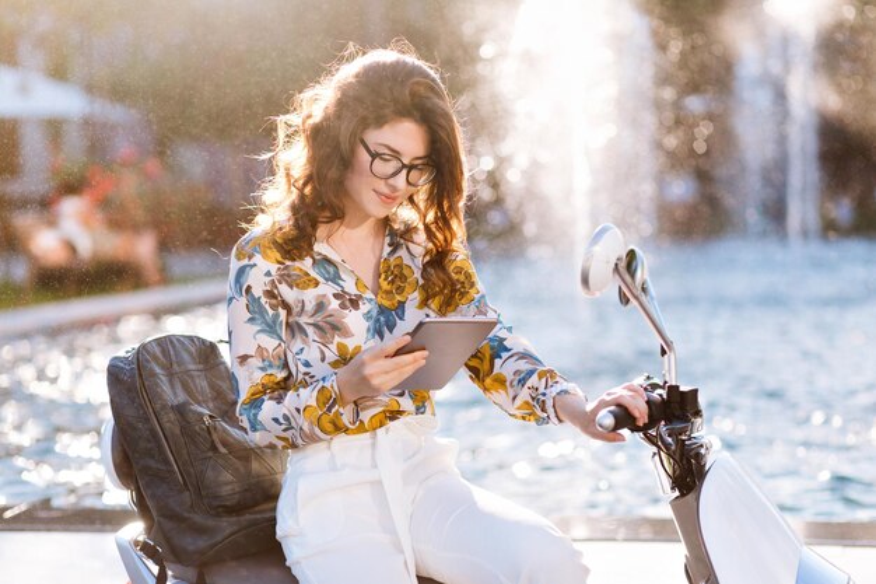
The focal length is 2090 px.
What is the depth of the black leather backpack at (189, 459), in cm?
300.6
